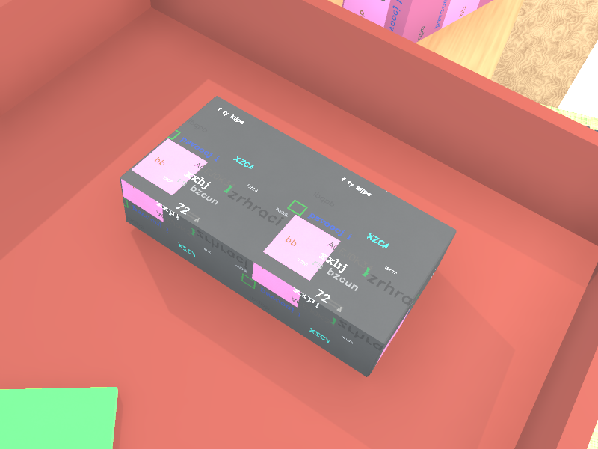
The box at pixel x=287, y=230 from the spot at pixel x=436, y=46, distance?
About 0.255m.
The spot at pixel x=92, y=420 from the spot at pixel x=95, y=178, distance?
About 0.158m.
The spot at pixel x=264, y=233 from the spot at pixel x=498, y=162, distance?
About 0.170m.
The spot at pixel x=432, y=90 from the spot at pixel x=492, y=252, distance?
About 0.109m.
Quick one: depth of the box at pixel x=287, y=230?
About 0.352m.
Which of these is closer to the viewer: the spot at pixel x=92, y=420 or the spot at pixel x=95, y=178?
The spot at pixel x=92, y=420.
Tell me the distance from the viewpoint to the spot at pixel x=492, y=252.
About 0.409m.
